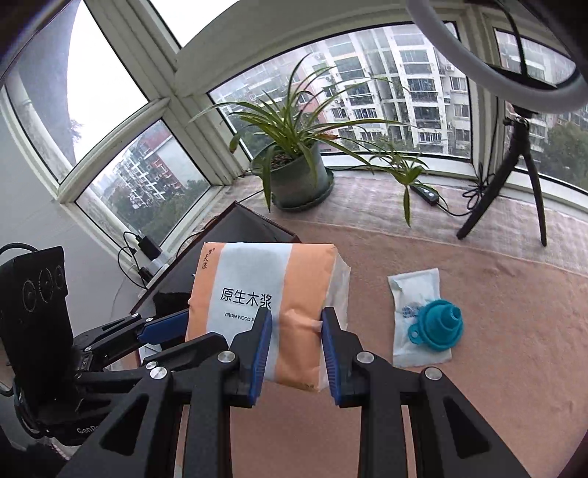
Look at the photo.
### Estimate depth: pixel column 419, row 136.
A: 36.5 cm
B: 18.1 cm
A

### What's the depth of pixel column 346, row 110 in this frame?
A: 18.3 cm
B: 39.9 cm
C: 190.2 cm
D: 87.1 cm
B

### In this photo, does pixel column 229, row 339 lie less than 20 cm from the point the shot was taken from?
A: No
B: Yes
B

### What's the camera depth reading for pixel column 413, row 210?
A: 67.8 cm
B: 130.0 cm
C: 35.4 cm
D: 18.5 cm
C

